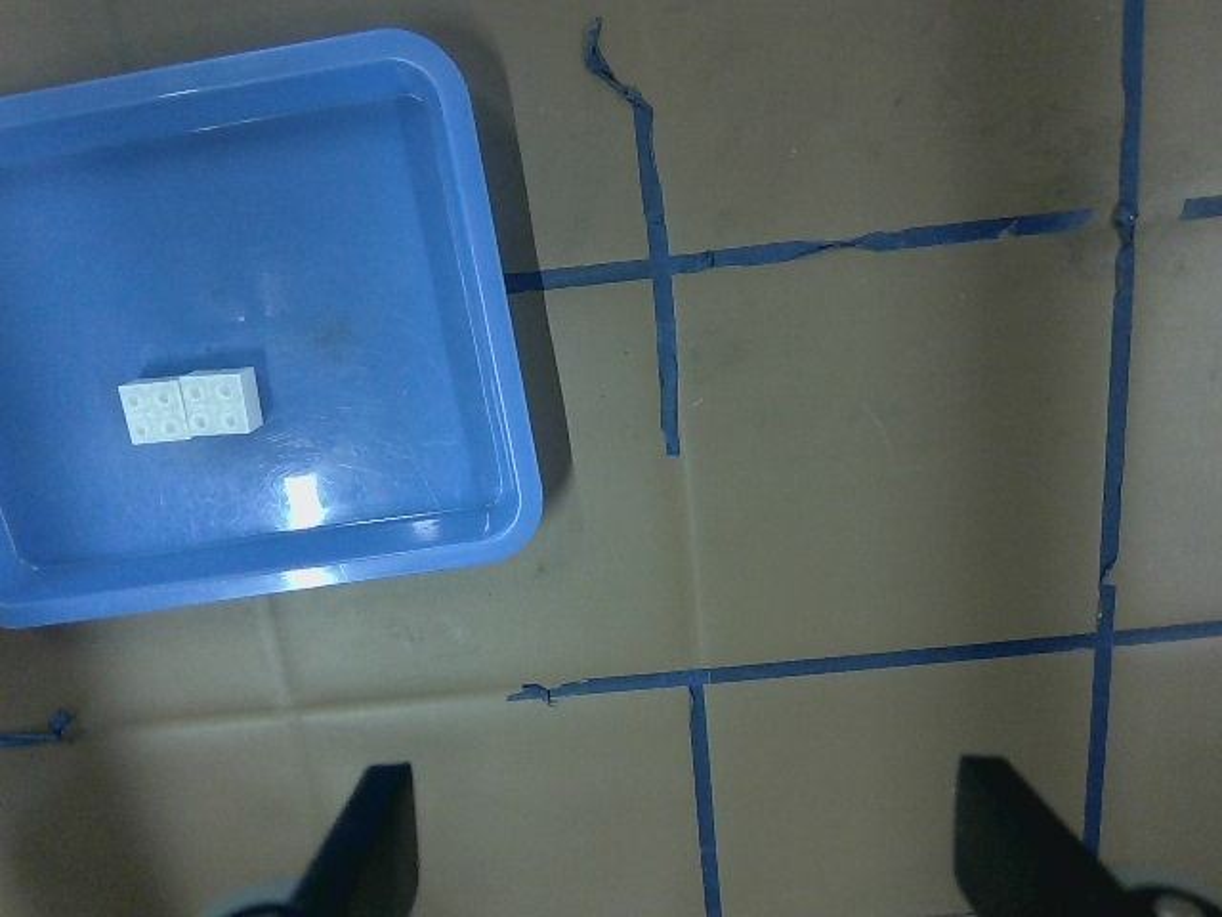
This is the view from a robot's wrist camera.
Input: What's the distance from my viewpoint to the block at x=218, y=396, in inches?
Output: 18.2 in
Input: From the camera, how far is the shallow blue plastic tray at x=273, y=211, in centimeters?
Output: 45.4 cm
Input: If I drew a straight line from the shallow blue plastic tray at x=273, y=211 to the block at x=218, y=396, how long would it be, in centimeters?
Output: 10.0 cm
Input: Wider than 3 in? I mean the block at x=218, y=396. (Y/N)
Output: N
